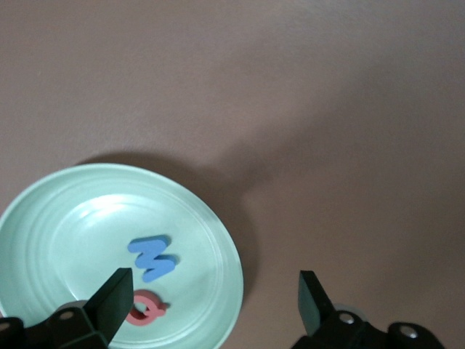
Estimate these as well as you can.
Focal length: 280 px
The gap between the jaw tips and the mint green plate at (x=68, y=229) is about 148 mm.
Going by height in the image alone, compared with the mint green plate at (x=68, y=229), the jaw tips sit lower.
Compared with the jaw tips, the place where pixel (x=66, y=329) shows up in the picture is lower.
